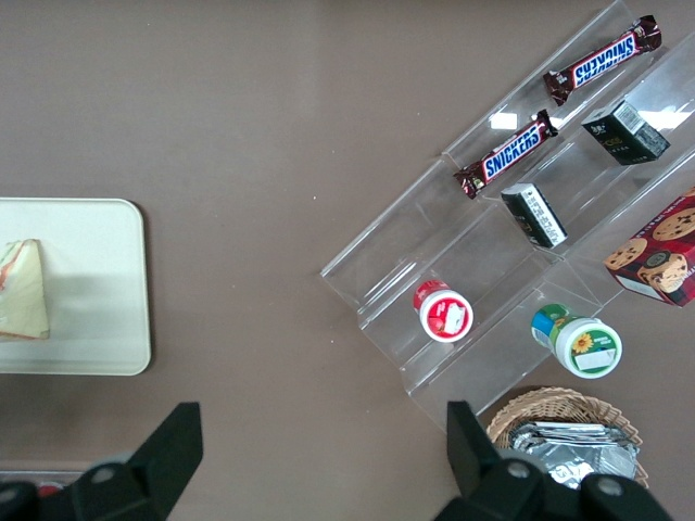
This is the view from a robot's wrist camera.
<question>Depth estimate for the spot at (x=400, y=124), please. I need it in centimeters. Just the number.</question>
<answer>56.9</answer>
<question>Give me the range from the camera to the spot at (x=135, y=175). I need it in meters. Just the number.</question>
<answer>0.588</answer>
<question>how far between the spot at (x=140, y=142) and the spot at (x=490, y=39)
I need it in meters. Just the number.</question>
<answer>0.477</answer>
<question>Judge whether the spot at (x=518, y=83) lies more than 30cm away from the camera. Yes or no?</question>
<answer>yes</answer>
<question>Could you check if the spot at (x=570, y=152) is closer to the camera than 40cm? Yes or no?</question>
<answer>no</answer>
